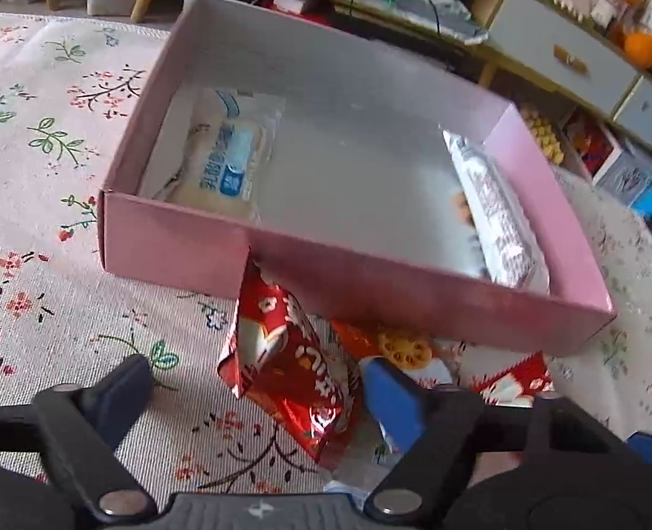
What's the range from the camera to the point at (x=95, y=474) (mm)?
62 mm

Of the two, the point at (x=85, y=296) and the point at (x=448, y=492), which one is farther back?
the point at (x=85, y=296)

How much farther from the viewer is the point at (x=324, y=166) than the point at (x=161, y=149) (mm)?
48 mm

